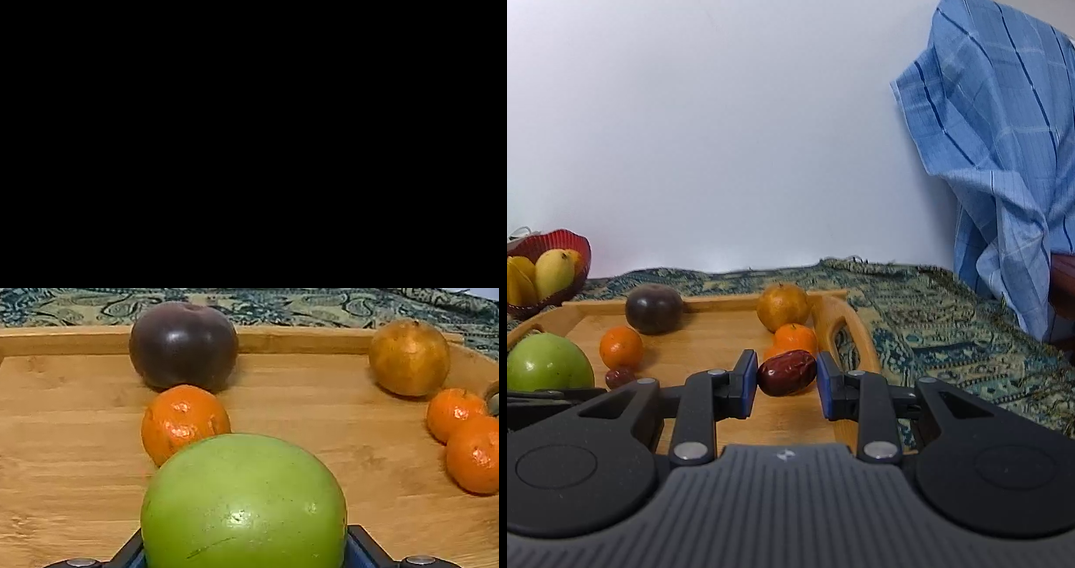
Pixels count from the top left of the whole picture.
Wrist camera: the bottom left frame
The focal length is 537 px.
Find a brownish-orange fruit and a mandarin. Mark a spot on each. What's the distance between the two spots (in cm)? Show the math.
Brownish-orange fruit: pixel (407, 357), depth ~ 31.4 cm
Mandarin: pixel (184, 423), depth ~ 23.9 cm
Gap in the image plane ~ 13.0 cm
Depth gap = 31.4 - 23.9 = 7.5 cm
Straight-line distance = sqrt(gap in the image plane**2 + depth gap**2) = sqrt(13.0**2 + 7.5**2) = 15.0 cm
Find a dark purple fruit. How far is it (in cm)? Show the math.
Position in the image: (182, 344)
Opposite edges: (128, 345), (237, 348)
Apparent size = sqrt((237 - 128)**2 + (348 - 345)**2) = 109 px
Physical size ~ 6.4 cm
Distance from the camera = focal length * physical size / apparent size = 537 * 6.4 / 109 = 31.5 cm
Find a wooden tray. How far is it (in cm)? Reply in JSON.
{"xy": [41, 472], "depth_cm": 24.7}
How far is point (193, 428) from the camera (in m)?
0.238
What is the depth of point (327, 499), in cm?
12.5
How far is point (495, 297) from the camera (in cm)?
75.2
